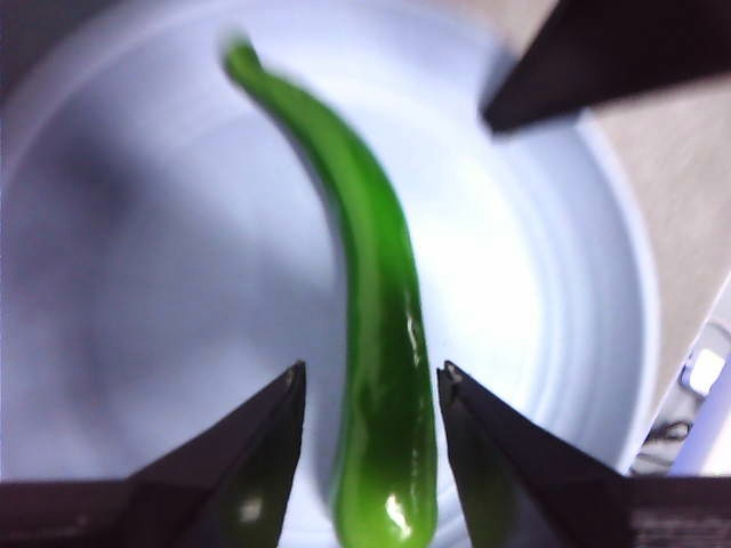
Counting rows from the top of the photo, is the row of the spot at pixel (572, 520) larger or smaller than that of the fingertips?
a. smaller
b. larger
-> b.
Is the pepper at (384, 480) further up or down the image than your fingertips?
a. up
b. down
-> b.
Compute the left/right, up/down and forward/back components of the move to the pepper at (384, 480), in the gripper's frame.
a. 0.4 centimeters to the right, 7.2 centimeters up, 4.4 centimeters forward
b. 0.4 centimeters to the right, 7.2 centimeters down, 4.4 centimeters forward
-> b.
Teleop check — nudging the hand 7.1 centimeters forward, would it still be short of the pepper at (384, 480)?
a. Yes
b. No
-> b.
